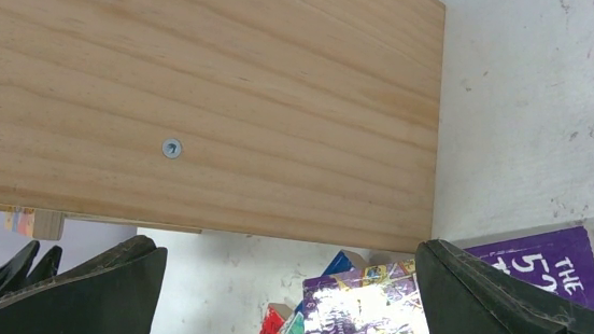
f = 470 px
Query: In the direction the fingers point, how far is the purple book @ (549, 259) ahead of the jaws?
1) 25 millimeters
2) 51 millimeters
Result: 2)
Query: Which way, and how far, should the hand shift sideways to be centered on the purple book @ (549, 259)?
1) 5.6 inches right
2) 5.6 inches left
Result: 1)
